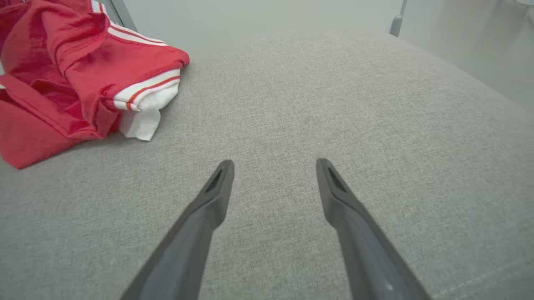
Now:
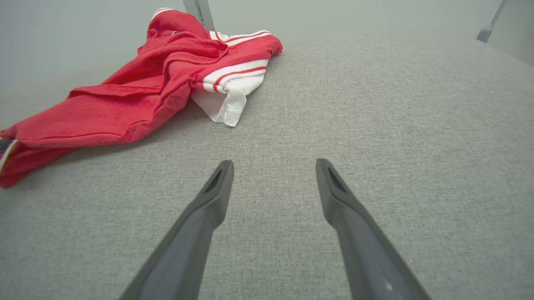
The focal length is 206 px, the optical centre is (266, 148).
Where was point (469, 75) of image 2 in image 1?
[361, 64]
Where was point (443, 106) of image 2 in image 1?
[336, 94]
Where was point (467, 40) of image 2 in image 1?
[368, 30]
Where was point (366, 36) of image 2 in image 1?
[281, 38]
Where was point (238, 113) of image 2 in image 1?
[152, 127]
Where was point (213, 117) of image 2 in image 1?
[126, 133]
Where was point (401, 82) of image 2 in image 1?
[304, 78]
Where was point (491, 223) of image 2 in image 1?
[369, 189]
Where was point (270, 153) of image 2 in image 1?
[183, 161]
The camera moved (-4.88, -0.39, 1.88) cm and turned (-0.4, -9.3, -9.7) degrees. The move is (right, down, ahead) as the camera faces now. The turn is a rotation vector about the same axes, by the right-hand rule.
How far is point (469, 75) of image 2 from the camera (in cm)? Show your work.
Match in image 1: (361, 64)
Lens distortion: too large to triangulate
Depth by eye ~ 23.2 cm
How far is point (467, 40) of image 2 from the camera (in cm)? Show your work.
Match in image 1: (368, 30)
Lens distortion: too large to triangulate
Depth by eye ~ 31.2 cm
